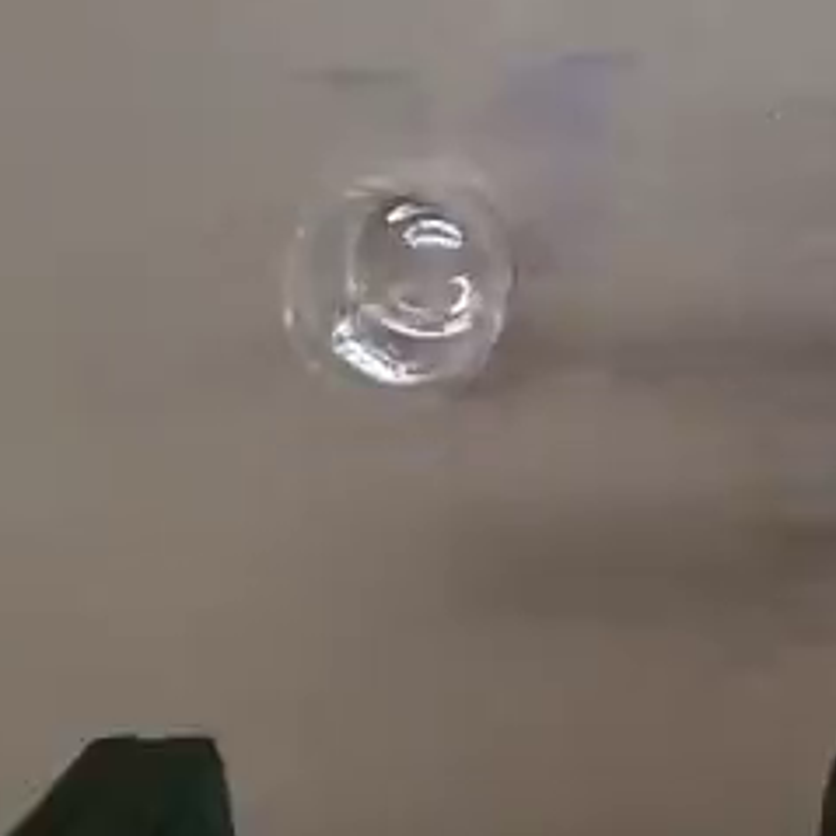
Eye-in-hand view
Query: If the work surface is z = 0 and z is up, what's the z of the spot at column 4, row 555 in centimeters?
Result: 0.0
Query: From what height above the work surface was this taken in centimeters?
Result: 55.2
